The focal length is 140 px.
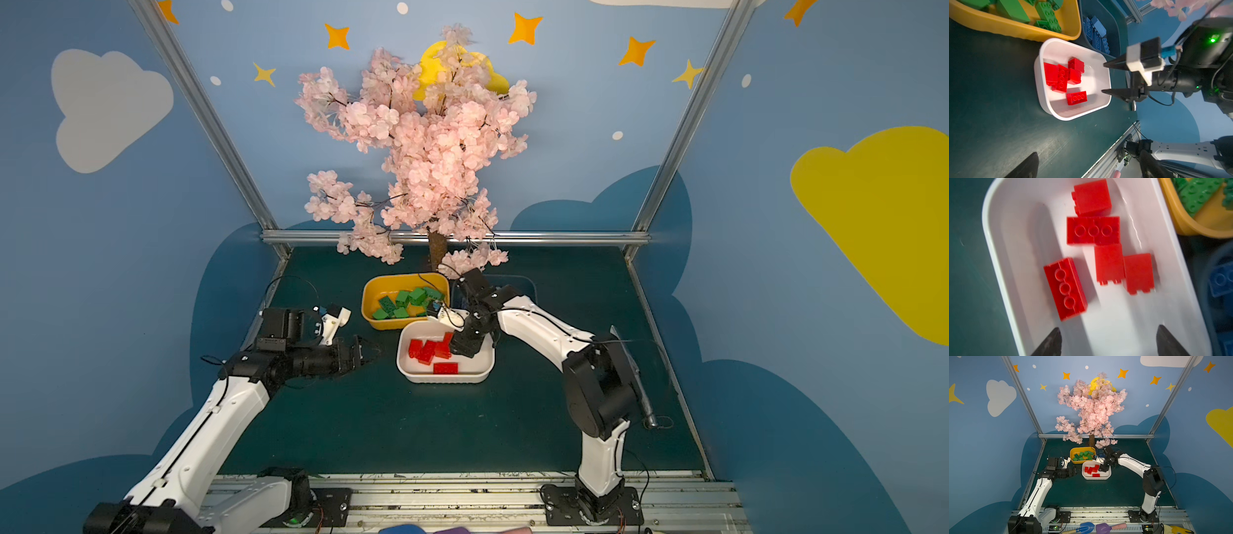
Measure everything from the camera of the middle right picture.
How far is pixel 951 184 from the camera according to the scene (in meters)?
0.204

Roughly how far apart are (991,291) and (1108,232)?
171 millimetres

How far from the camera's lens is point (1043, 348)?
0.080 meters

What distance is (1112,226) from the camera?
0.159 meters

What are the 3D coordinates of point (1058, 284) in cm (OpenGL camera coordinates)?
(-3.6, -1.8, -17.0)

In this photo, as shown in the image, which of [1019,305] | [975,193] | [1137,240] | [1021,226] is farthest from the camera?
[975,193]

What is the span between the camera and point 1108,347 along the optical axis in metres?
0.193

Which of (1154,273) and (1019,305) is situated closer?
(1019,305)

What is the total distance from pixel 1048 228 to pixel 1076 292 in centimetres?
8.6

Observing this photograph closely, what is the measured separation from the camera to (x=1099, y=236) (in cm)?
16.1

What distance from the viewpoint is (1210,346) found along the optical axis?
12.5cm

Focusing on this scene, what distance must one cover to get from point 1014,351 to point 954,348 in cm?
7.5

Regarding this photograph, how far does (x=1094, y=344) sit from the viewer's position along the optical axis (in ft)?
0.638

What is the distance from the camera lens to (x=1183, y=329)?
0.149 meters

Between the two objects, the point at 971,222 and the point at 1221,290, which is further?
the point at 971,222

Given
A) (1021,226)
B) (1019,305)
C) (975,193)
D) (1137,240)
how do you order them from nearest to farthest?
(1019,305) → (1021,226) → (1137,240) → (975,193)

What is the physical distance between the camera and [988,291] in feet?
0.670

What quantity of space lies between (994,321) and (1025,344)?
10.0 centimetres

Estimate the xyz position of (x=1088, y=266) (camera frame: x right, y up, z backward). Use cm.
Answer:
(-0.2, 0.2, -18.9)

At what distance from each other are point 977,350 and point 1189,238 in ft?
1.019

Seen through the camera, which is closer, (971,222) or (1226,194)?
(1226,194)

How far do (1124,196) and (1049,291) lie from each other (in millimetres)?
148

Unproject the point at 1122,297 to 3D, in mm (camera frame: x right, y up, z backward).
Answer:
(43, -37, -187)
